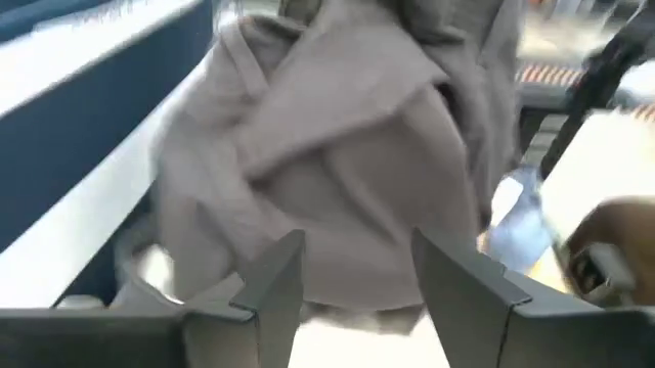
(1) What's the depth to the point at column 286, row 311, in cm? Answer in a sentence.
Solution: Judging by eye, the point at column 286, row 311 is 8.2 cm from the camera.
(2) The point at column 31, row 220 vs the point at column 600, row 282: is the first one farther from the camera? (yes/no)
Solution: No.
(3) Do you think the point at column 588, row 232 or the point at column 47, row 213 is closer to the camera? Answer in a sentence.
Solution: Of the point at column 47, row 213 and the point at column 588, row 232, the one nearer the lens is the point at column 47, row 213.
(4) For the point at column 93, row 48 and the point at column 127, row 121, whose distance to the camera is larger? Answer in a sentence.
Solution: Seen from the camera, of the point at column 93, row 48 and the point at column 127, row 121 the further one is the point at column 127, row 121.
